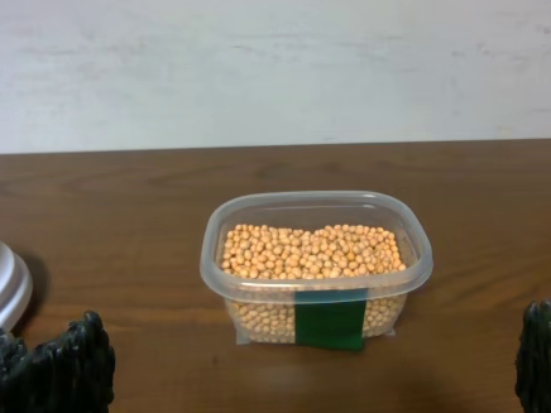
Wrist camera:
Which is farther out, pixel column 247, row 207 or pixel column 458, row 114? -> pixel column 458, row 114
If you measured from the camera, would pixel column 456, row 123 or pixel column 164, row 219 be closer? -> pixel column 164, row 219
farther from camera: pixel column 384, row 258 than pixel column 243, row 115? Reply YES or NO. -> NO
what is distance of pixel column 277, row 78 to the camera
I need it in cm. -> 56.7 cm
